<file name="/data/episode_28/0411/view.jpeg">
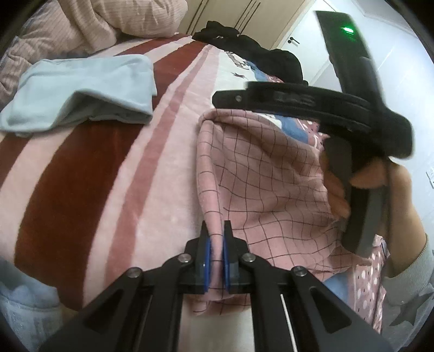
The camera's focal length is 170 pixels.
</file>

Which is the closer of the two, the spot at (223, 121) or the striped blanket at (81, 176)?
The striped blanket at (81, 176)
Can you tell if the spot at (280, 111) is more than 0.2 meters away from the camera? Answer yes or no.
No
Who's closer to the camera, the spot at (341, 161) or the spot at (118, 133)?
The spot at (341, 161)
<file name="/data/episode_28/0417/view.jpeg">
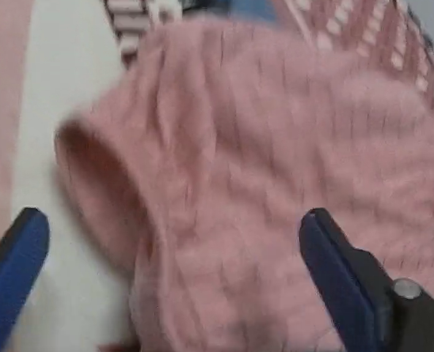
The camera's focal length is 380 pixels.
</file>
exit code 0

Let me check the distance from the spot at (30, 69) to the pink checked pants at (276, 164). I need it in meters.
0.157 meters
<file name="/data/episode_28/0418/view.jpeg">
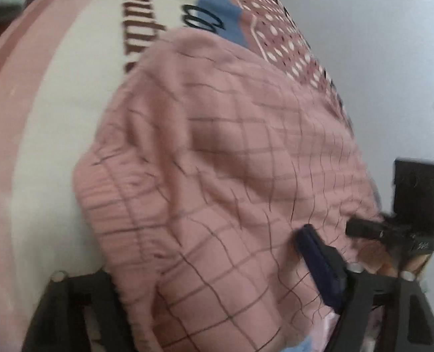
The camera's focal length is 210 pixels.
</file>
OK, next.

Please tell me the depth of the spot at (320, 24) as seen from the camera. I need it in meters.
1.098 meters
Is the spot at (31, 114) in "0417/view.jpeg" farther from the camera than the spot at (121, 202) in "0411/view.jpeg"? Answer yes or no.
Yes
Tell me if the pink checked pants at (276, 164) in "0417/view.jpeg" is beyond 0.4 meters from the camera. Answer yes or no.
No
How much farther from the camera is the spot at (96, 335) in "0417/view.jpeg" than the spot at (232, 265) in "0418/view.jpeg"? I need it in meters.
0.080 meters
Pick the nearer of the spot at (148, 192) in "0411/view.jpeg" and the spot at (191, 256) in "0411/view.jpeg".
The spot at (191, 256) in "0411/view.jpeg"
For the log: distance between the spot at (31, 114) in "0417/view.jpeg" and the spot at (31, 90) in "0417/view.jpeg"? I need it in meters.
0.017 meters
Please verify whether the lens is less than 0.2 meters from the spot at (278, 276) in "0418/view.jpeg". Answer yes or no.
Yes
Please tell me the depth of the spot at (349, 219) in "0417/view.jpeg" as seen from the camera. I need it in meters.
0.216 meters
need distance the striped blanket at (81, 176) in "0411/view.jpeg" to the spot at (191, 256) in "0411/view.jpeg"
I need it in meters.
0.108 meters
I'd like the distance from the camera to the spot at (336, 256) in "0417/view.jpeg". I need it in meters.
0.098 meters
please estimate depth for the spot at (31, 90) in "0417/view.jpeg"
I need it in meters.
0.199 meters
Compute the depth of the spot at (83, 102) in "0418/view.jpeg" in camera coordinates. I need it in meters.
0.104 meters
